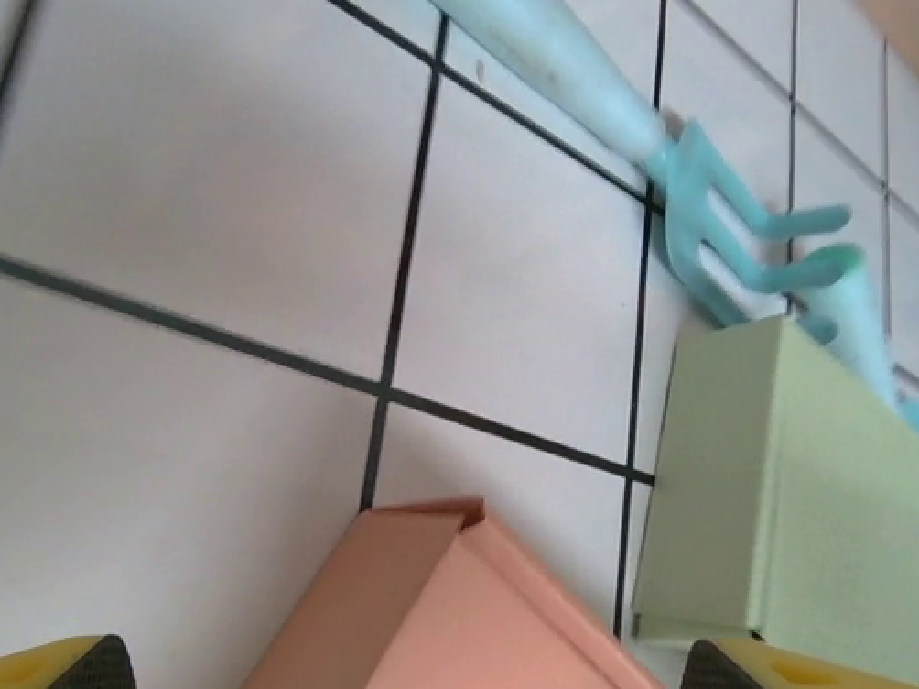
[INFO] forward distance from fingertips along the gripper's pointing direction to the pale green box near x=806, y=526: 11.4cm
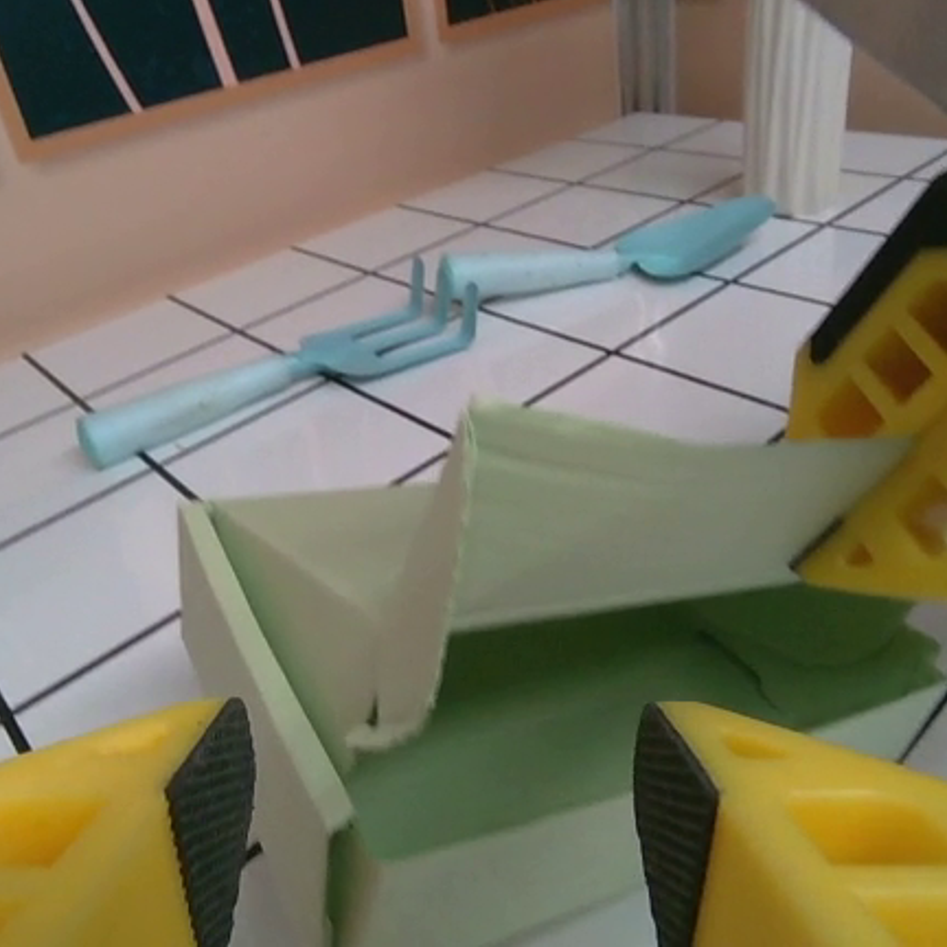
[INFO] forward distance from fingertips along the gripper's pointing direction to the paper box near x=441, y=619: 2.3cm
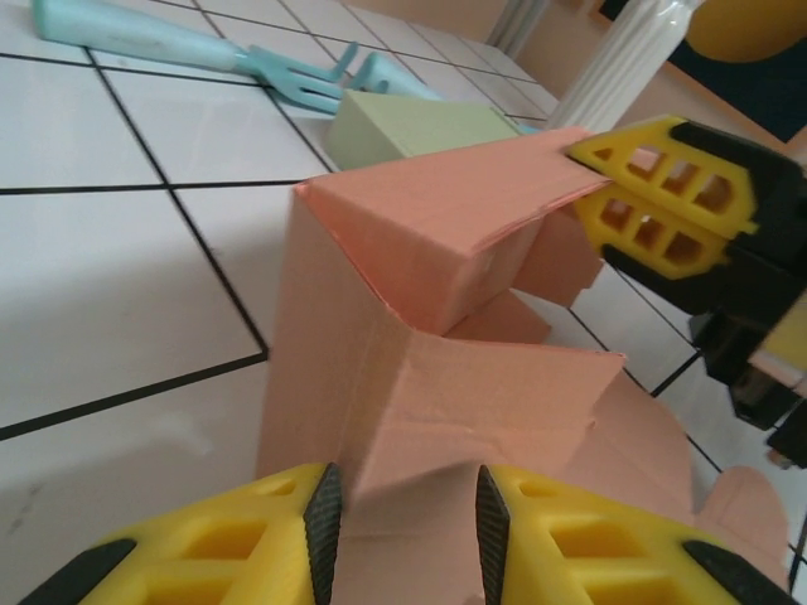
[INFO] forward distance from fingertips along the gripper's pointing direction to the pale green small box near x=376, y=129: 22.4cm
